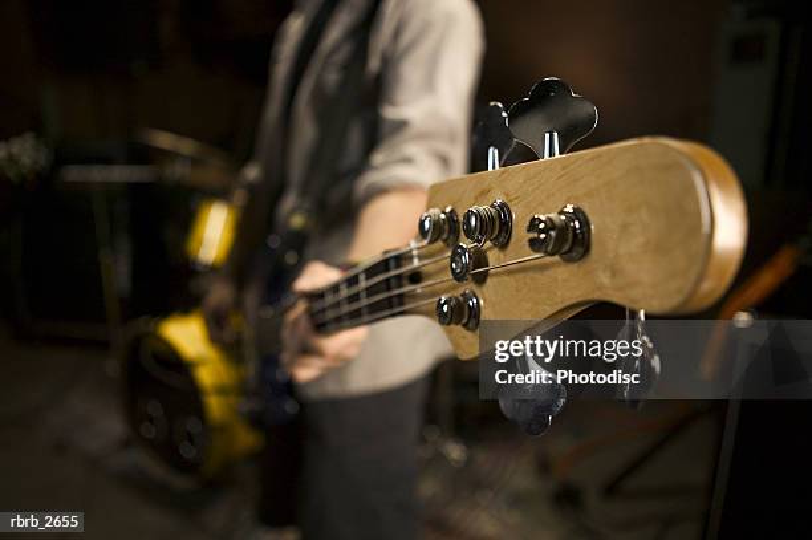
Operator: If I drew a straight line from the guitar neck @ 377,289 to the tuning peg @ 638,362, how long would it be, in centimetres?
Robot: roughly 19.8 centimetres
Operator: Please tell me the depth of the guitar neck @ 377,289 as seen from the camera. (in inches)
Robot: roughly 19.8 inches
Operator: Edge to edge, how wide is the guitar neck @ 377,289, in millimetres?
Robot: roughly 42 millimetres
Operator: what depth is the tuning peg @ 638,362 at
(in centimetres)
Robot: roughly 37.0 centimetres
